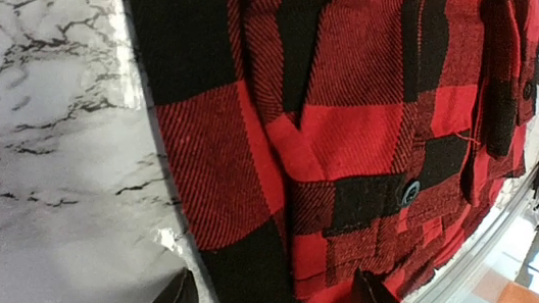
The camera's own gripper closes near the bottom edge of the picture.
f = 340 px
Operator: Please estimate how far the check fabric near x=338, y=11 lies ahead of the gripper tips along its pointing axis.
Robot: 2.5 cm
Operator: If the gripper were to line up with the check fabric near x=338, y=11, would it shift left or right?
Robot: right
